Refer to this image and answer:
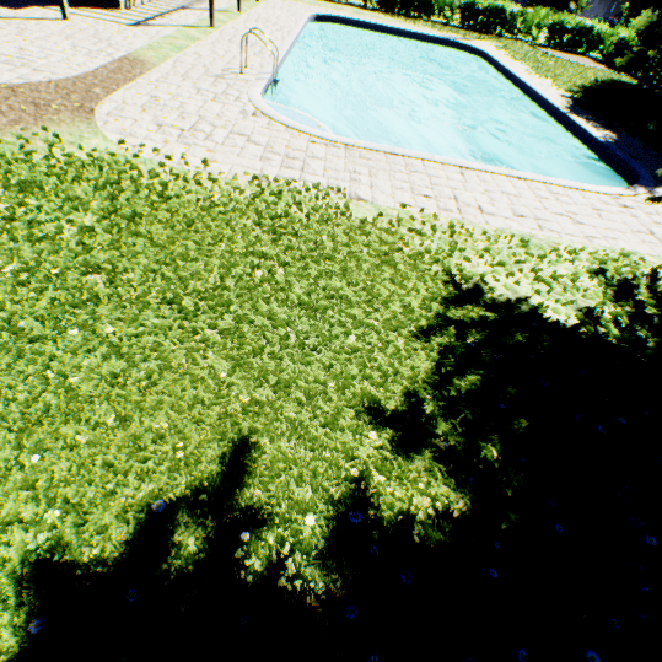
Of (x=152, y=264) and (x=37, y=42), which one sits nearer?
(x=152, y=264)

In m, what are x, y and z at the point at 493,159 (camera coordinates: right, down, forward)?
(6.72, -7.16, 16.61)

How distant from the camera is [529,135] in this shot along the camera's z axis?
15.8 metres

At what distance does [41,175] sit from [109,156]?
1127 mm

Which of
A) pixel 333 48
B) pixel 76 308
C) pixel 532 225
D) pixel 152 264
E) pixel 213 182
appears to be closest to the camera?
pixel 76 308

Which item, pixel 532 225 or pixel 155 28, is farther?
pixel 155 28

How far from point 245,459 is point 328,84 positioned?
25.1 m

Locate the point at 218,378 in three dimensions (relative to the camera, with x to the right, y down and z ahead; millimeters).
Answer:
(-988, 418, 3380)

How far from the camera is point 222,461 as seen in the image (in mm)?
2881

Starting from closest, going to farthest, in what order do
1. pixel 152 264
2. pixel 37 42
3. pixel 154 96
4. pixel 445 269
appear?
1. pixel 152 264
2. pixel 445 269
3. pixel 154 96
4. pixel 37 42

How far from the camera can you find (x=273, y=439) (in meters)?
3.07

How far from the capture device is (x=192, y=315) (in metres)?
3.84

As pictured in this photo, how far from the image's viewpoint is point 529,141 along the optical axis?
15.7 m

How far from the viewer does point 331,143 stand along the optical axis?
26.1 ft

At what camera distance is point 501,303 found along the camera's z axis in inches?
198

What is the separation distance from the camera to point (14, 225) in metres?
4.32

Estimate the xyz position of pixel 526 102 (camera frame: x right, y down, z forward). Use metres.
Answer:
(8.03, -9.44, 16.50)

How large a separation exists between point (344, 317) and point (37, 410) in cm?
280

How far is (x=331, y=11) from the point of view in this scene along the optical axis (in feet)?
76.4

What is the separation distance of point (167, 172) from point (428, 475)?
5.44m

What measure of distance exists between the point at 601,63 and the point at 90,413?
37346 mm

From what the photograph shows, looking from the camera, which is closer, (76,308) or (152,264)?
(76,308)

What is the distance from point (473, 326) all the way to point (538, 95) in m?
15.7
